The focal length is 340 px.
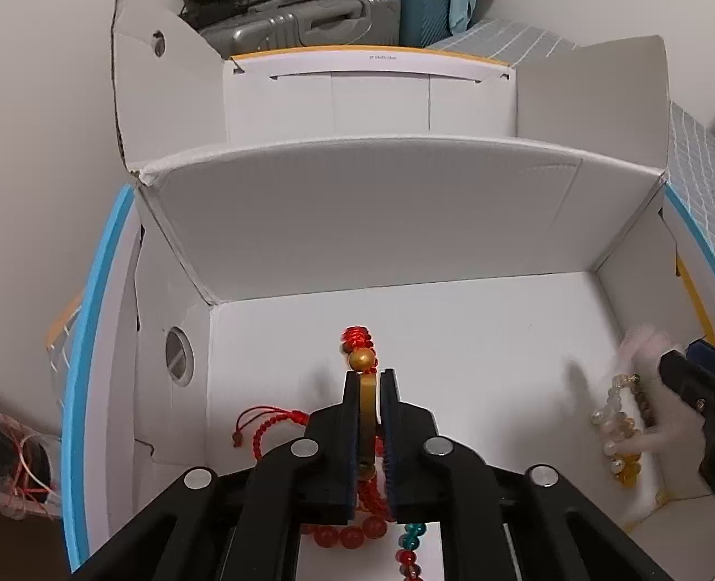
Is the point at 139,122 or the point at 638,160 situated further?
the point at 638,160

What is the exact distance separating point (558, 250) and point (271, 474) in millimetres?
248

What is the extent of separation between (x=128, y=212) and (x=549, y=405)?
27.0 centimetres

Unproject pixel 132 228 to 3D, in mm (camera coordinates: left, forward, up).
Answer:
(102, 128, 29)

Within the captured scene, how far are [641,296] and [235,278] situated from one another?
1.000ft

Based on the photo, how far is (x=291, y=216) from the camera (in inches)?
6.84

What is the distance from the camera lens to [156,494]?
0.113 m

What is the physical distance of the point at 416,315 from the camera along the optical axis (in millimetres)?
232

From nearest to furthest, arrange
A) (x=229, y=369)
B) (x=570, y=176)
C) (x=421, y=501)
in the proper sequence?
(x=421, y=501) < (x=570, y=176) < (x=229, y=369)

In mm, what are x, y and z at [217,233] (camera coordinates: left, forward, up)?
(77, 174, 32)

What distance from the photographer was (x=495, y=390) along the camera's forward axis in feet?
0.667

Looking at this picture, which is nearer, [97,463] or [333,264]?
[97,463]

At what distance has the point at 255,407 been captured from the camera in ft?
0.636

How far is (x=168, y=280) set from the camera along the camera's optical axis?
16.6 centimetres

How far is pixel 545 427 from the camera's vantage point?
0.188 m

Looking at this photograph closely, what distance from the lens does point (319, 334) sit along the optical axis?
223mm

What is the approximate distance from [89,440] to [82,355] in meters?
0.029

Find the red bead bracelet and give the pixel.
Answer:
(352, 534)
